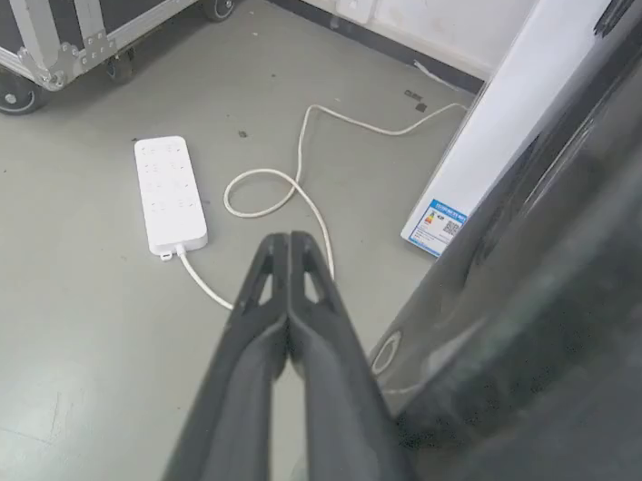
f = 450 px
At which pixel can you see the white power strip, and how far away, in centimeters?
column 168, row 192, 74.8 cm
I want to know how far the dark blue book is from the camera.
Not in the image
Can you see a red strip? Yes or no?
No
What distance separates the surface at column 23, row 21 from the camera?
About 58.4 cm
